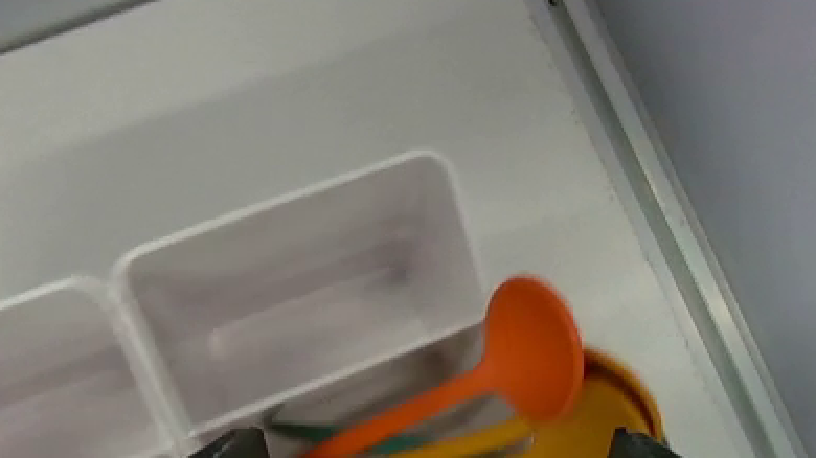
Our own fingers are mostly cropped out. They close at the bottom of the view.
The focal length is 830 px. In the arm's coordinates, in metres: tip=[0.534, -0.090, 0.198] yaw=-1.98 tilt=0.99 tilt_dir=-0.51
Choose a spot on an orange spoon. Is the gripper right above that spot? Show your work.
Orange spoon: pixel (530, 367)
Spot straight below the gripper: (382, 443)
Offset right in the image ≈ 0.039 m
Offset up in the image ≈ 0.021 m
Image right, in the arm's axes = (cos(yaw), sin(yaw)) = (cos(-1.98), sin(-1.98)) = (-0.398, -0.917)
Image up, in the arm's axes = (-sin(yaw), cos(yaw)) = (0.917, -0.398)
Move = offset right · image right + offset up · image up = 0.039 · (-0.398, -0.917) + 0.021 · (0.917, -0.398) = (0.004, -0.044) m
New position = tip + move = (0.534, -0.090) + (0.004, -0.044) = (0.538, -0.134) m
Length of the move = √(0.004² + (-0.044)²) = 0.044 m
Lined up (within 0.02 m)? 0.044 ≥ 0.02, so no
